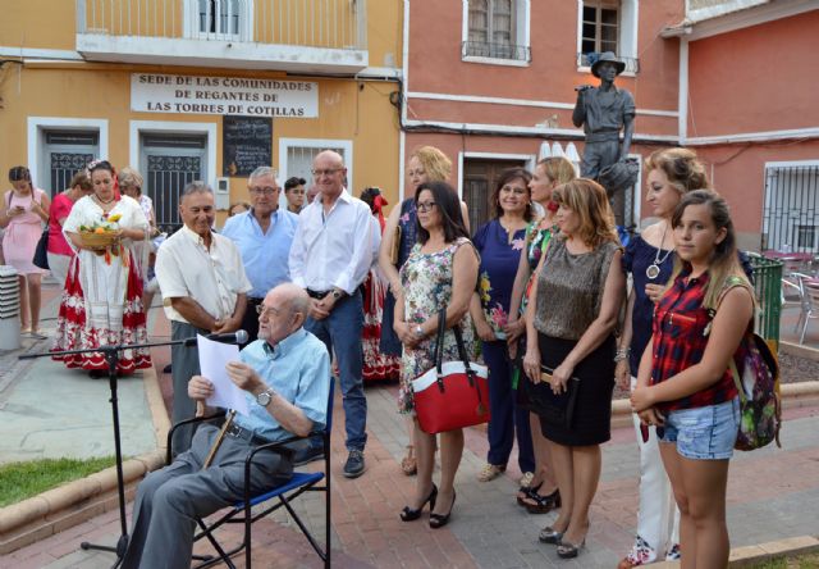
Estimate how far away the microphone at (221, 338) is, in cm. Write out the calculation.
Edge pixels: (186, 339), (249, 339)
Actual size across the line of sight: about 31.3 cm
Apparent size = 249 - 186 = 63 px
Focal length: about 820 px
Depth = focal length * actual size / apparent size = 820 * 31.3 / 63 = 407.4 cm
